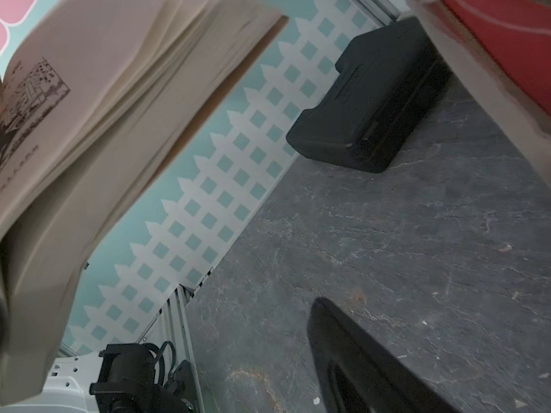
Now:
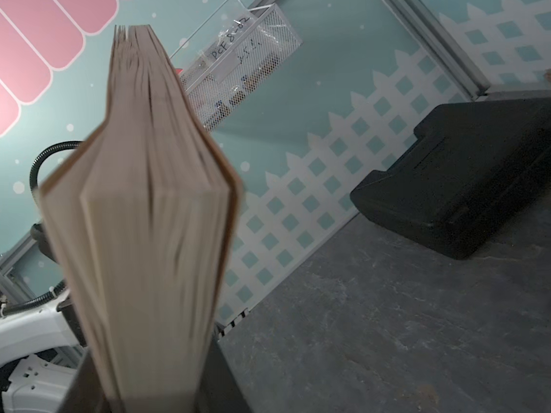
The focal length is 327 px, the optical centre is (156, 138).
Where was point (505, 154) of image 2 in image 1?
[404, 67]
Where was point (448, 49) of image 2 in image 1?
out of view
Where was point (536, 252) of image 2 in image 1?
[436, 149]
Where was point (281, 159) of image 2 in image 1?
[224, 118]
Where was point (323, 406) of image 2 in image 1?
[276, 335]
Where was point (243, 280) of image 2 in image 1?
[207, 242]
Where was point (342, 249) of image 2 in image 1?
[287, 191]
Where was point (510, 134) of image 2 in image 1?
[407, 48]
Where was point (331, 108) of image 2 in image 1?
[262, 60]
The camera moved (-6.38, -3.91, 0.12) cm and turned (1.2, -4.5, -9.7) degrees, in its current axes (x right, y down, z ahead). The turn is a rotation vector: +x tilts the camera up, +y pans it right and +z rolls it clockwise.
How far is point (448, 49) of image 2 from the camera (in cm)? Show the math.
In image 1: out of view, so can't triangulate
Depth by eye ~ 66.6 cm
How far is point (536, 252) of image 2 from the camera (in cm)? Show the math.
In image 1: (436, 149)
Lens distortion: small, but non-square pixels can throw off triangulation
Depth by eye ~ 36.8 cm
